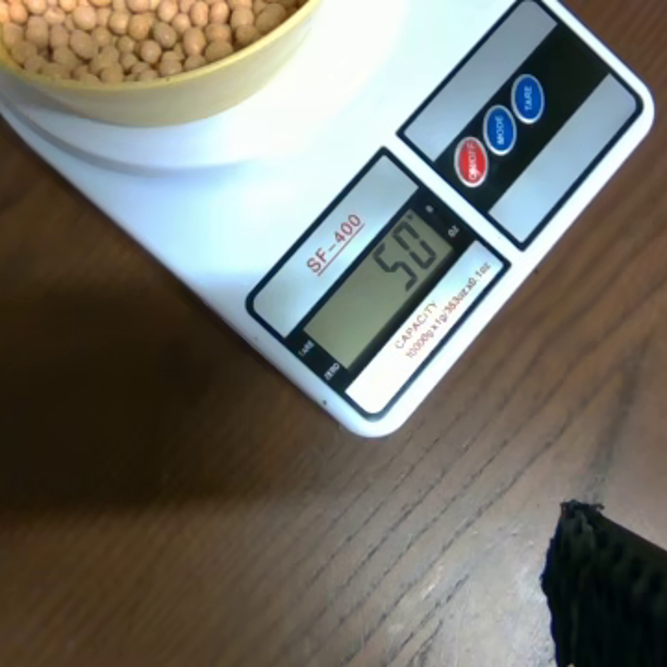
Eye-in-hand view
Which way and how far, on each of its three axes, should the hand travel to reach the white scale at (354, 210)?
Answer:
right: 2.6 centimetres, then up: 2.6 centimetres, then forward: 11.0 centimetres
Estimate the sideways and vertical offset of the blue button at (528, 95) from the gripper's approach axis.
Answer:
right: 8.3 centimetres, then up: 5.6 centimetres
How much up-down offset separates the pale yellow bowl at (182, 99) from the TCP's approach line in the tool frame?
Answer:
up: 5.9 centimetres
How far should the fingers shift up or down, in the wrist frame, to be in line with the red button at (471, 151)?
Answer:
up: 4.1 centimetres
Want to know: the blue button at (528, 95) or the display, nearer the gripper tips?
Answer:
the display
